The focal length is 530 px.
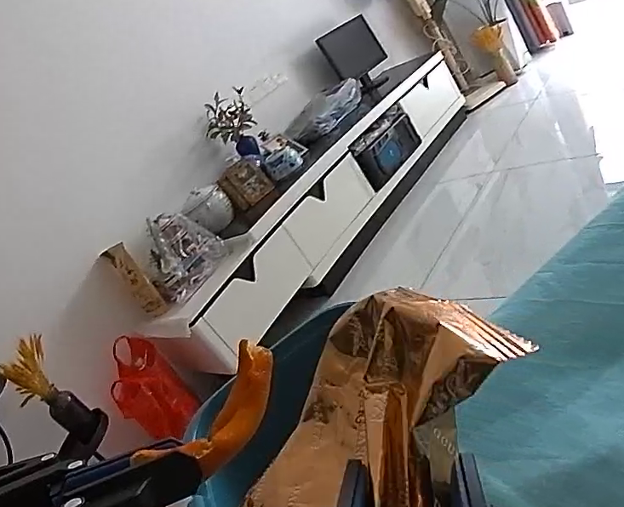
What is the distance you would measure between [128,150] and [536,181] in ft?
4.872

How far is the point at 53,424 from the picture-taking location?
4.833 feet

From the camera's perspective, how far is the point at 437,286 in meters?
1.580

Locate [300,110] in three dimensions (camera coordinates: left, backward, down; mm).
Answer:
(67, -2367, -664)

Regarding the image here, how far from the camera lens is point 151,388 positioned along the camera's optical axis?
152.4 centimetres

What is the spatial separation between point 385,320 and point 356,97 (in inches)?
94.43

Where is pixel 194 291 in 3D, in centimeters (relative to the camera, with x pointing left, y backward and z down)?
(38.5, -168.5, 11.4)

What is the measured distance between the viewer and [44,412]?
57.58 inches

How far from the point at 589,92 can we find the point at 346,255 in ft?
4.776

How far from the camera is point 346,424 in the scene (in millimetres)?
122

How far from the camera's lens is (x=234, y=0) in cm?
220.1

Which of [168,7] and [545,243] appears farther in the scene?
[168,7]

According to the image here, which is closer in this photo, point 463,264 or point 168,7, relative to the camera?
point 463,264

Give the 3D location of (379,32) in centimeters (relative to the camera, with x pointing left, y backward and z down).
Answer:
(-32.9, -278.4, -126.8)

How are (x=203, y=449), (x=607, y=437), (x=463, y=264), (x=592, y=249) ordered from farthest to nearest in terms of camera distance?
(x=463, y=264)
(x=592, y=249)
(x=203, y=449)
(x=607, y=437)

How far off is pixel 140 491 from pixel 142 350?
155.2 centimetres

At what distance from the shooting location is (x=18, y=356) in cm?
137.5

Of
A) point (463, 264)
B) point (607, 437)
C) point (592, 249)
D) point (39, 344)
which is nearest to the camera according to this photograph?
point (607, 437)

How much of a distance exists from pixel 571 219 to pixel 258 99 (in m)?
1.394

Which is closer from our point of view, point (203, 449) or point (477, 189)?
point (203, 449)

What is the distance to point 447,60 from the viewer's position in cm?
276.1

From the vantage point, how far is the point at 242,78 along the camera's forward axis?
2.184 meters

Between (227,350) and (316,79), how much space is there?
144.1cm
